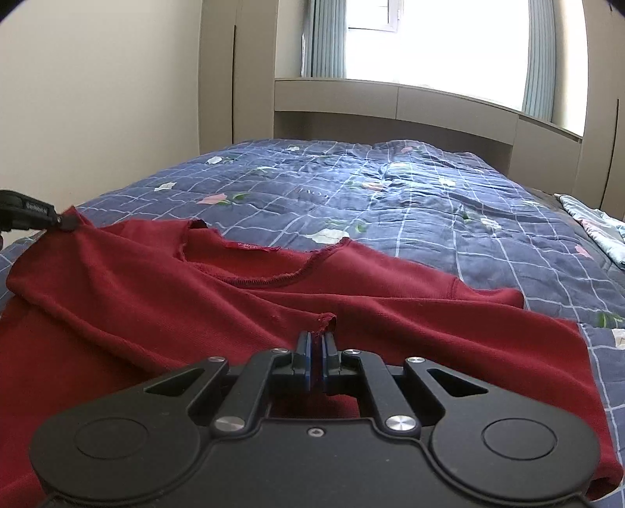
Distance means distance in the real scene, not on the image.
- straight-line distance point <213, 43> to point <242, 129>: 0.653 m
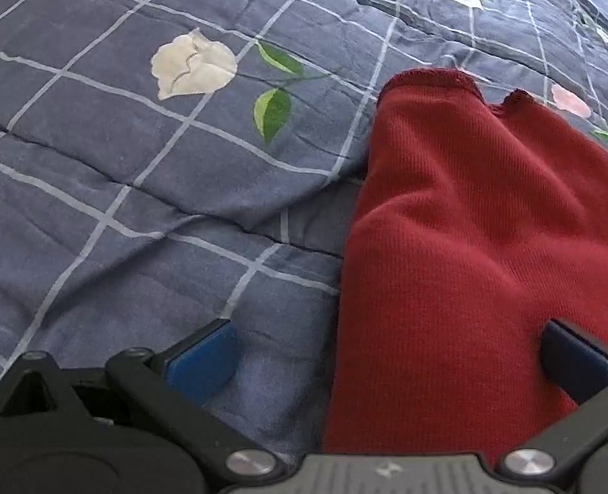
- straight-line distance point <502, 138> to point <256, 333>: 0.133 m
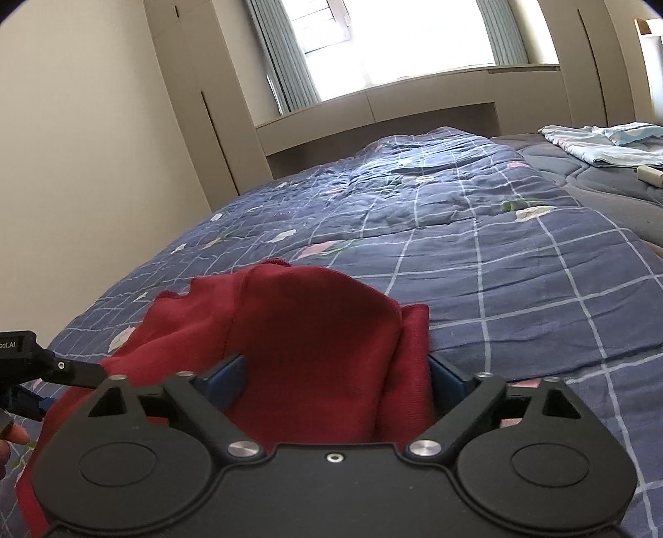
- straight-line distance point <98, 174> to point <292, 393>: 1.743 m
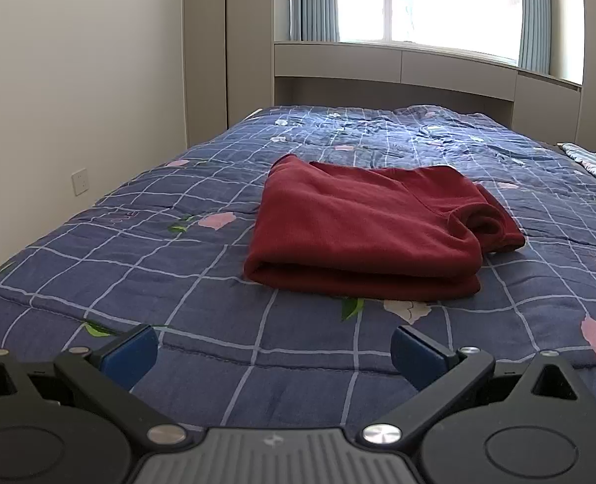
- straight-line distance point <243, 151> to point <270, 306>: 0.518 m
